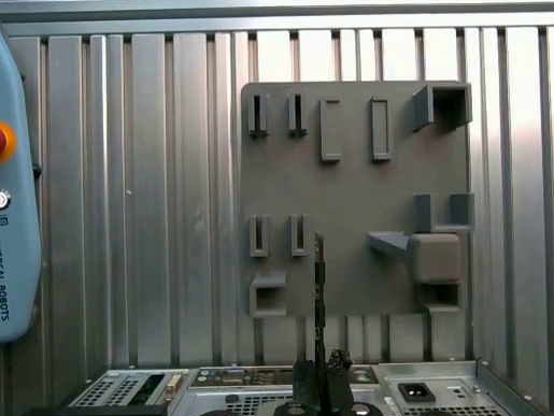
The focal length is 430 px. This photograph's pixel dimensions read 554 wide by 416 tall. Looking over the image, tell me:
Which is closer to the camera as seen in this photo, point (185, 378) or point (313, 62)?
point (185, 378)

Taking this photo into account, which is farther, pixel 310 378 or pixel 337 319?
pixel 337 319

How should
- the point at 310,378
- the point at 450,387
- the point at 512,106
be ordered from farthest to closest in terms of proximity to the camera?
the point at 512,106 > the point at 450,387 > the point at 310,378

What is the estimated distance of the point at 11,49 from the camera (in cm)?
40.3

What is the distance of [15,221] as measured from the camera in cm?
36.5

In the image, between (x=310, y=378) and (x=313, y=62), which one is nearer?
(x=310, y=378)

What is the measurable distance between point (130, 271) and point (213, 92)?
0.184m

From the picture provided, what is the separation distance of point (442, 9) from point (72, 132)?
14.49 inches

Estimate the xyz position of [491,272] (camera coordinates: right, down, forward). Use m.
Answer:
(0.200, 0.060, 0.391)

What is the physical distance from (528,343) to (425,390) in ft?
0.387

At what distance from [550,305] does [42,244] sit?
0.479 meters

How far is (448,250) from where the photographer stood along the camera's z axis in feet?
0.829

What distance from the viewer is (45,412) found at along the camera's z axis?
0.273m

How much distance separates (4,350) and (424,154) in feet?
1.418

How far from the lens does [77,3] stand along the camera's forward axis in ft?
1.322

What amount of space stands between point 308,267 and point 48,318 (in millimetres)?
247

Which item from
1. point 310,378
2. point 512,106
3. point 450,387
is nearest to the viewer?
point 310,378

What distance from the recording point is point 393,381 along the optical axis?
37.8cm

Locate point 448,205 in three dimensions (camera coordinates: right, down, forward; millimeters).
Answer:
(157, -2, 387)

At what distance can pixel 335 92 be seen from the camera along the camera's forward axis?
38.9 centimetres

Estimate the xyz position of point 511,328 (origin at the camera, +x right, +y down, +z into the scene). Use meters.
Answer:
(0.219, 0.113, 0.390)

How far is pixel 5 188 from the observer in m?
0.365

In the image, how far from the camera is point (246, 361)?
39.7 centimetres
